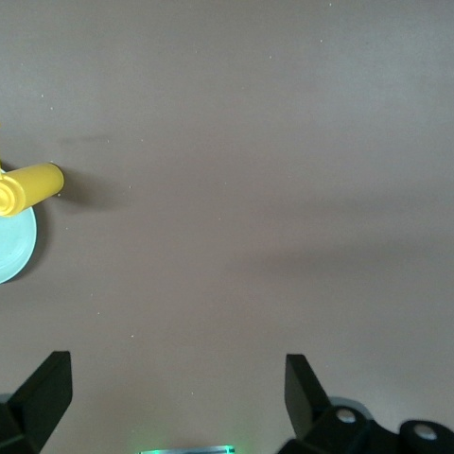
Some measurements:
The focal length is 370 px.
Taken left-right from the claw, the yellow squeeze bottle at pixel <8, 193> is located 198 millimeters to the left.
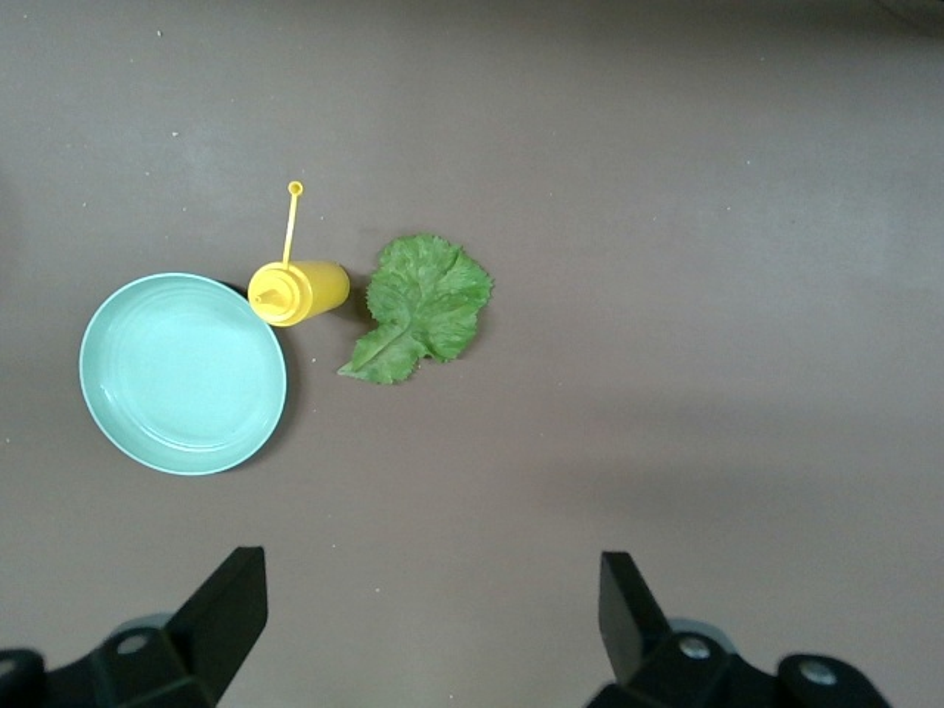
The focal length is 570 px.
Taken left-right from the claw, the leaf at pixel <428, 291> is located 31 millimeters to the left.
